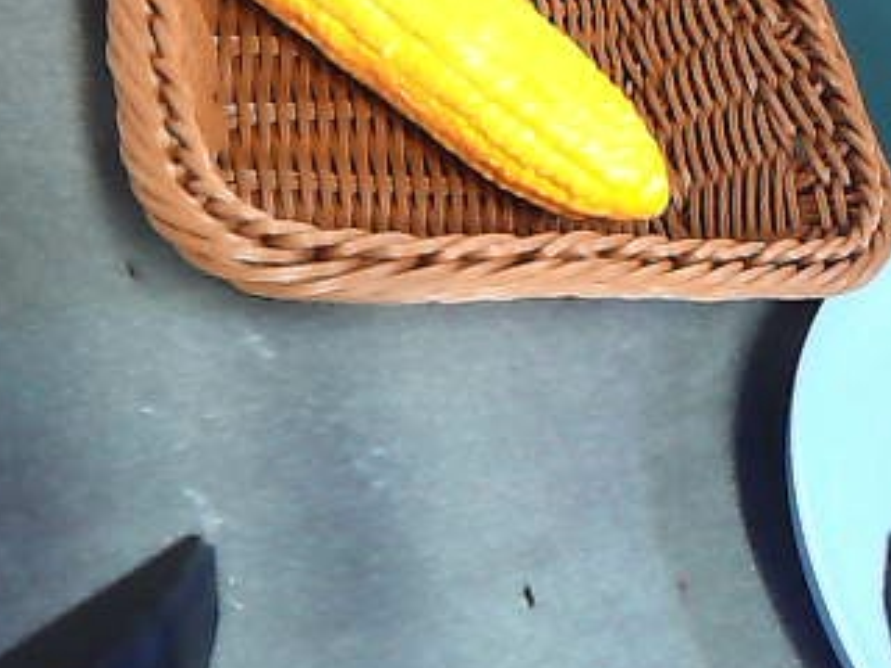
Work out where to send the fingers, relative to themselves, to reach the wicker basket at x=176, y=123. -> Left: 7.9 centimetres / up: 0.6 centimetres / forward: 14.8 centimetres
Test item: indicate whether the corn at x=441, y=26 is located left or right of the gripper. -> Left
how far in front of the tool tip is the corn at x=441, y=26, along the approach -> 21.3 centimetres
